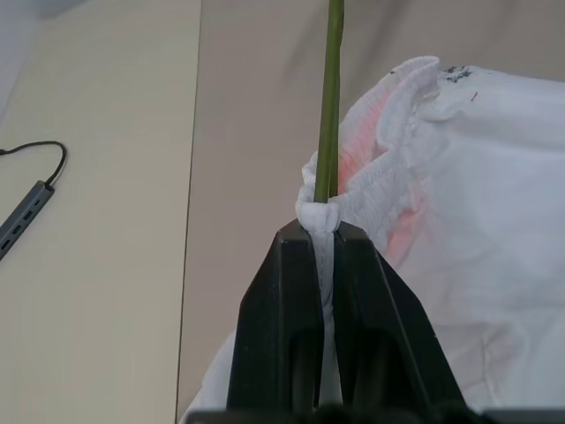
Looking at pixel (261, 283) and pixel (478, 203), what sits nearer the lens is pixel (261, 283).
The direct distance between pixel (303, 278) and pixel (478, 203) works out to 19 centimetres.
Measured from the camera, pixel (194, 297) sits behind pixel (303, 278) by 20 centimetres.
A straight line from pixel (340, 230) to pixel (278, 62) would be 33 centimetres long.
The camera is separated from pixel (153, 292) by 29 centimetres.
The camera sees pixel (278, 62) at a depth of 37 centimetres.
